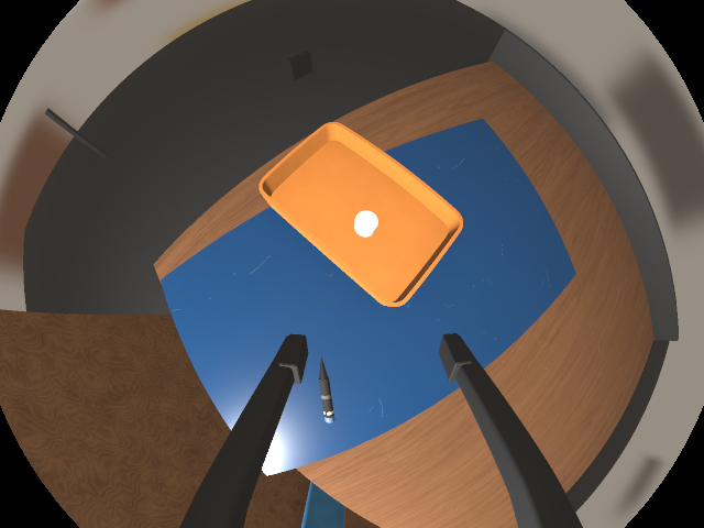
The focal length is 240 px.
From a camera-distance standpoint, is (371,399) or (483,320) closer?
(371,399)

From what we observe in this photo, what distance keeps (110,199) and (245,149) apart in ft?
4.676

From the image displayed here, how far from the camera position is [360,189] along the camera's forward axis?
0.331 meters

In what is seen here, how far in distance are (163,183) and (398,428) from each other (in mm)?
1888

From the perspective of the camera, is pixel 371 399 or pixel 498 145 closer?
pixel 371 399

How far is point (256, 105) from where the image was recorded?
133.9 cm

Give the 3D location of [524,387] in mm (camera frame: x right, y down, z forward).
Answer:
(297, 213, 291)

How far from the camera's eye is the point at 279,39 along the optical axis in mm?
1513

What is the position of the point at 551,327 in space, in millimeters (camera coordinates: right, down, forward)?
(361, 114, 308)

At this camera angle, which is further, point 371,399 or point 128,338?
point 128,338

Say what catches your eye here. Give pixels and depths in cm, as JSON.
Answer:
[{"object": "tray", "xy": [351, 186], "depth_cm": 33.2}, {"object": "cylinder", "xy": [365, 223], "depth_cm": 30.1}, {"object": "marker", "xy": [326, 394], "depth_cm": 27.5}]

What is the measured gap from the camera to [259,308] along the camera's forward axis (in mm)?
304

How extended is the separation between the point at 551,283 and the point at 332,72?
6.370 feet

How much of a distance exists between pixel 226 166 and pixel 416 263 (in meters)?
1.423

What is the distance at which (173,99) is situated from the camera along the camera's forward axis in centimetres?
138.2

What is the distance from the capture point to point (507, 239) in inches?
12.95

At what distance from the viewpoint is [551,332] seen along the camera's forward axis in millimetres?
307

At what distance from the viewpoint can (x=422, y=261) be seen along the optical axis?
316 mm
